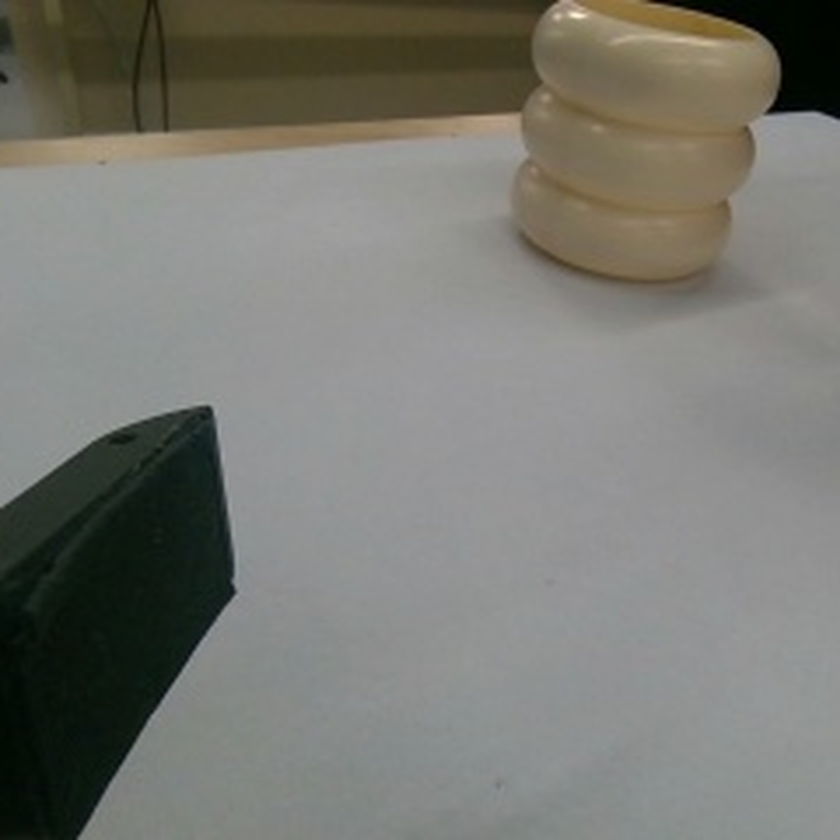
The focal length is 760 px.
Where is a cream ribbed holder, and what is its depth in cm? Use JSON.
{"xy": [659, 75], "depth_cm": 28.1}
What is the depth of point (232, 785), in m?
0.137
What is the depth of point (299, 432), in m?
0.221
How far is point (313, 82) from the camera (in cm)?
149.8
